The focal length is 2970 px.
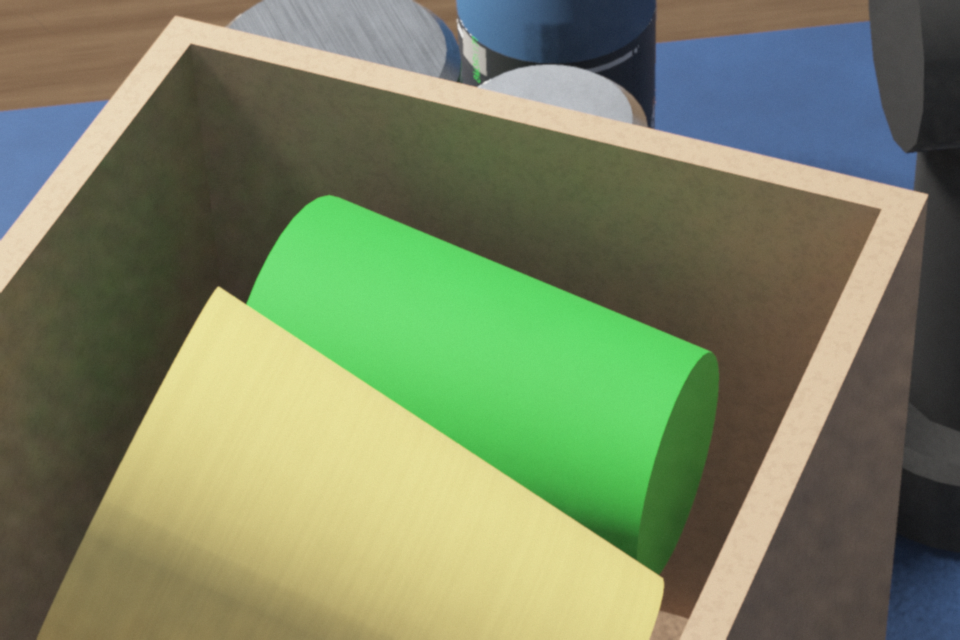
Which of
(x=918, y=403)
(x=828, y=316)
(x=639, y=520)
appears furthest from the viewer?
(x=918, y=403)

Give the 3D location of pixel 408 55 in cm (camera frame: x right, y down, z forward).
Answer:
(-2.0, -7.5, 84.6)

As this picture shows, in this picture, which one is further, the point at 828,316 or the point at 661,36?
the point at 661,36

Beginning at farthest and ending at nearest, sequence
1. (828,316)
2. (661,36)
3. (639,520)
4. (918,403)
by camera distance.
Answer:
(661,36) > (918,403) > (828,316) > (639,520)

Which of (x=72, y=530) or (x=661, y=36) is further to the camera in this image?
(x=661, y=36)

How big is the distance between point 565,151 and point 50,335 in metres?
0.13

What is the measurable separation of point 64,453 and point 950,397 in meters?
0.25

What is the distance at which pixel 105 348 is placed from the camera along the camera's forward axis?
0.75m

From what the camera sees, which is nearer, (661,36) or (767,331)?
(767,331)

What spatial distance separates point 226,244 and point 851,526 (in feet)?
0.63

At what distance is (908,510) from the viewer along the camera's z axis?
0.84 metres

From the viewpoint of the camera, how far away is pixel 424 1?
1.38 m

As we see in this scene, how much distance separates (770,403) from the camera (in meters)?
0.76

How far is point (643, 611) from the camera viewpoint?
0.61 metres

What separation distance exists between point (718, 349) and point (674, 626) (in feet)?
0.35

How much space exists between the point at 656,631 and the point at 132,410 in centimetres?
16.1

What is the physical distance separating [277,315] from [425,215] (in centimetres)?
8.4

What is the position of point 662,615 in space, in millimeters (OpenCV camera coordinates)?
(51, 83, 832)

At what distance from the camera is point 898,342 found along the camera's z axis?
0.72 meters

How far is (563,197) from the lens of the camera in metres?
0.74

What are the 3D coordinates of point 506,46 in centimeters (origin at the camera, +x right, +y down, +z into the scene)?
(0.8, -8.1, 87.5)

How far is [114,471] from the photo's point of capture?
30.61 inches

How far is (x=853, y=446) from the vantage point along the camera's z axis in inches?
27.32
